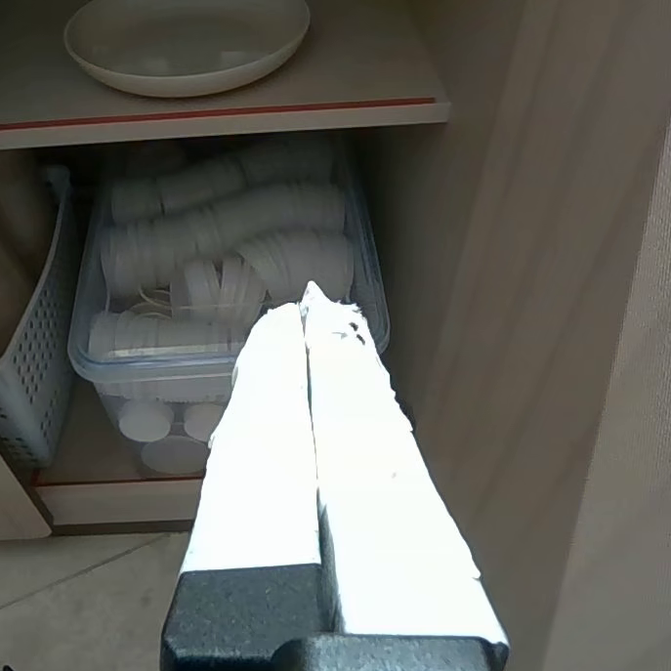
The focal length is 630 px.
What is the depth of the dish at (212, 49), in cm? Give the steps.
Actual size ≈ 18.9 cm
Edge pixels: (65, 49), (297, 49)
Size in the image = 297 - 65 = 232 px
Distance = focal length * actual size / size in the image = 630 * 18.9 / 232 = 51.3 cm
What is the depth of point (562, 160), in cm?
30.7
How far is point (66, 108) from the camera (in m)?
0.491
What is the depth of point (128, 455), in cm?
76.1
